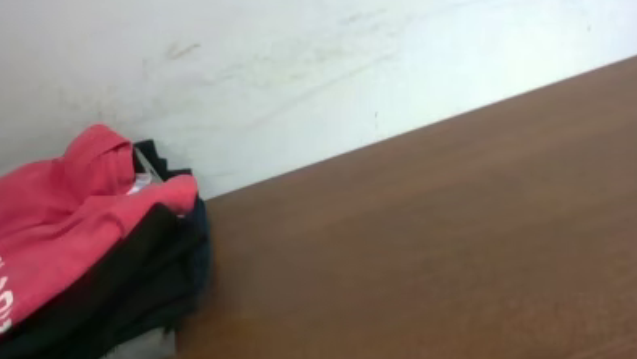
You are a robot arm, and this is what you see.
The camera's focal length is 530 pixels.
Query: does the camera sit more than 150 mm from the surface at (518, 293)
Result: Yes.
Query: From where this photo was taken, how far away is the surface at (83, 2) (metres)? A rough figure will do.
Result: 0.53 m.
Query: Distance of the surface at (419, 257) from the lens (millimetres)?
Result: 416 mm.
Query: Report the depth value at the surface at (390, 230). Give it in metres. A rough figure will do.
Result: 0.46 m.
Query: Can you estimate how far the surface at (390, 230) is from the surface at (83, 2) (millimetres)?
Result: 381 mm.
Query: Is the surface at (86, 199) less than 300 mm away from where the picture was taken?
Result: No.
